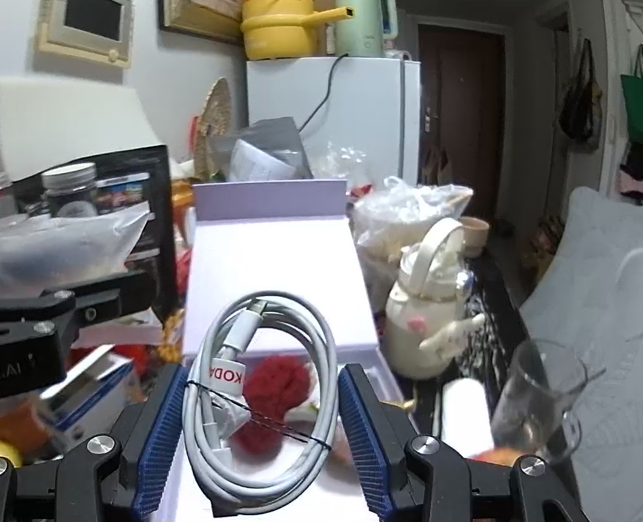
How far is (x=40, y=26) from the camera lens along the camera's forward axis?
0.376 m

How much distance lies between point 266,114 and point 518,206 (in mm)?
2983

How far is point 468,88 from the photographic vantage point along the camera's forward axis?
3319 millimetres

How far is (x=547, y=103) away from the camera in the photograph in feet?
8.316

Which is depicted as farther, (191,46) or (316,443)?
(191,46)

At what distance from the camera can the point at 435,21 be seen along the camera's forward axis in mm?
3116

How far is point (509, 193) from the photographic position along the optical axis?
343.2 centimetres

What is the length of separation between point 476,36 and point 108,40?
12.184 feet

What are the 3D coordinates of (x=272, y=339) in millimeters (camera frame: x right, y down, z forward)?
(-54, 88, 414)

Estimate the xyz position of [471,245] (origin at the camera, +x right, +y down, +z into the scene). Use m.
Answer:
(0.340, -0.036, 0.808)

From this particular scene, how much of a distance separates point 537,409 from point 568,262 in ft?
2.208

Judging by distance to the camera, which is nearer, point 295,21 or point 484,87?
point 295,21

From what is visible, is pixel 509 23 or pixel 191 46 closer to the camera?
pixel 191 46

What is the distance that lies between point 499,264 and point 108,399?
9.444 feet

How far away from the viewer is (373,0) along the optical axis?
906 mm

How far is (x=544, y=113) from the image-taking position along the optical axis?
8.543 ft

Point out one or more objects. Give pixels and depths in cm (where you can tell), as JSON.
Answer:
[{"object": "coiled white cable", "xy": [266, 404]}, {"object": "cream teapot", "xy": [424, 331], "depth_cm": 40.6}, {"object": "drinking glass", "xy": [541, 392]}]

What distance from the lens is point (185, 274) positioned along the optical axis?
0.520 metres
